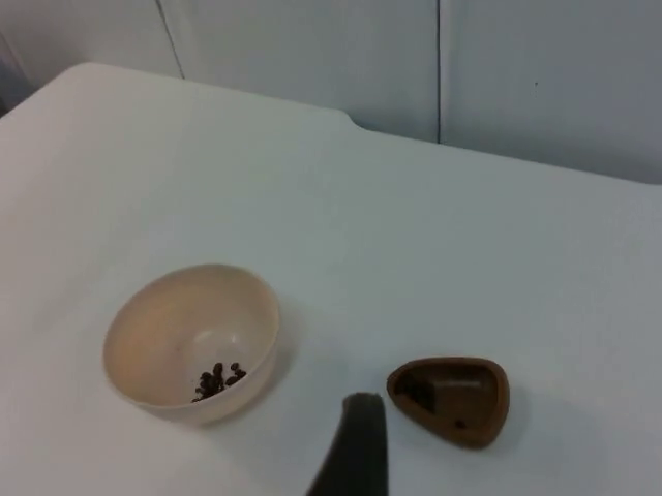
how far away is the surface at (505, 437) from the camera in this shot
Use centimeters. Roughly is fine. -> Roughly 48 cm
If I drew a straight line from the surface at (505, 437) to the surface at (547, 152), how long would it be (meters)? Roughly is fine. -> Roughly 0.37 m
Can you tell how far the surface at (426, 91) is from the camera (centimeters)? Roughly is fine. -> Roughly 73 cm
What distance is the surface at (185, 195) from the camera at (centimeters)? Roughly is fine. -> Roughly 74 cm
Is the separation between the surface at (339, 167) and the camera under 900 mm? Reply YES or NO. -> YES
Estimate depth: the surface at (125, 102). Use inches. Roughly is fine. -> Roughly 36 in
